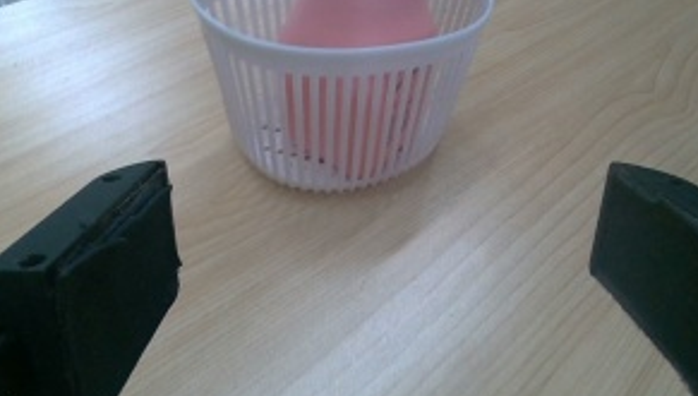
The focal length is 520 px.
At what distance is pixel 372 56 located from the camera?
0.698 ft

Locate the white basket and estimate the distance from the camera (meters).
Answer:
[344,135], 0.248 meters

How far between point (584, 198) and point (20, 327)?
28.6 centimetres

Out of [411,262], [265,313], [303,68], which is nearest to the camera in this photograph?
[303,68]

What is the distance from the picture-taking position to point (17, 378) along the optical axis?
6.9cm

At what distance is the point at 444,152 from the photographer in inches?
12.25

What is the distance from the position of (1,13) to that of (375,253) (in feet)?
1.132

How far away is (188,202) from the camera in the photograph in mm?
280

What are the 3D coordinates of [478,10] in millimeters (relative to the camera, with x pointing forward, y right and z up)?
(256, 64, 93)

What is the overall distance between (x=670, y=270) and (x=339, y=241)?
0.639 ft

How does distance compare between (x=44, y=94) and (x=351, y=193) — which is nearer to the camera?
(x=351, y=193)

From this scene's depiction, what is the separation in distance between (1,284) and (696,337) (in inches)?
3.81

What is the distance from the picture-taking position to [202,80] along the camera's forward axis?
34.7cm

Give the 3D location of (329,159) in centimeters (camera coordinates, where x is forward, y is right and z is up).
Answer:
(25.9, -0.9, 1.9)

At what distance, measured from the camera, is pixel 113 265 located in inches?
3.08

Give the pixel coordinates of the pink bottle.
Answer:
(360, 6)

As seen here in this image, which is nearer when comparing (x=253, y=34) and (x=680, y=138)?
(x=253, y=34)

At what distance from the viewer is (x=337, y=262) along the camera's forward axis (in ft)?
0.853

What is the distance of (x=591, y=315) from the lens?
24.5 centimetres
